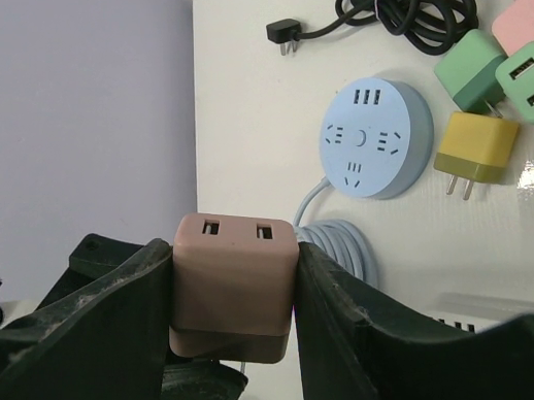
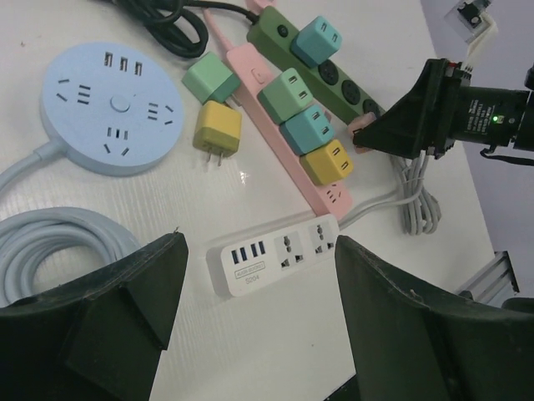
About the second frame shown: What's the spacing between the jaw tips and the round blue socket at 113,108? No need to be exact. 19 cm
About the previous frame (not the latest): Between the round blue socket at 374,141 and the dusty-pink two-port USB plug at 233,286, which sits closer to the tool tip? the dusty-pink two-port USB plug
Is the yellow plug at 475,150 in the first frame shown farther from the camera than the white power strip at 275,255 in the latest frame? no
